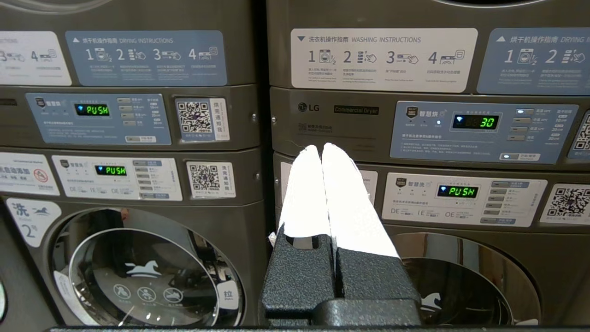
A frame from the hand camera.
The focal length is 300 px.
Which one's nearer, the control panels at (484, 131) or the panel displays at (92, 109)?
The control panels.

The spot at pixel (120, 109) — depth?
23.1 inches.

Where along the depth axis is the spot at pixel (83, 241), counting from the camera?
30.1 inches.

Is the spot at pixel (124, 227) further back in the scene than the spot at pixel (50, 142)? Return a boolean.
True

